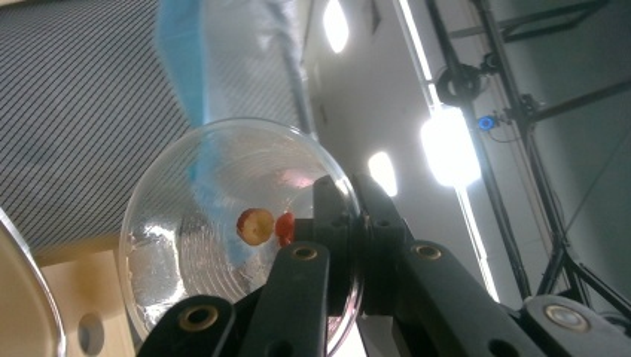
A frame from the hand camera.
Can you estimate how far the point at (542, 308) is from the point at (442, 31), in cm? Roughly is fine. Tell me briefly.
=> About 299 cm, straight-line.
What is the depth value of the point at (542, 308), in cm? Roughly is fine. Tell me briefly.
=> It's about 6 cm away.
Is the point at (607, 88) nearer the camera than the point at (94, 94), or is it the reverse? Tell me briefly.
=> The point at (94, 94) sits closer.
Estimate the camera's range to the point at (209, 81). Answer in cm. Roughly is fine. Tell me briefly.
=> The depth is 17 cm.
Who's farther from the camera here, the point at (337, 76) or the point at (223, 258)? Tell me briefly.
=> The point at (337, 76) is farther.
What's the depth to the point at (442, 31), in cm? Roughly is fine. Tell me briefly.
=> Estimated at 260 cm.
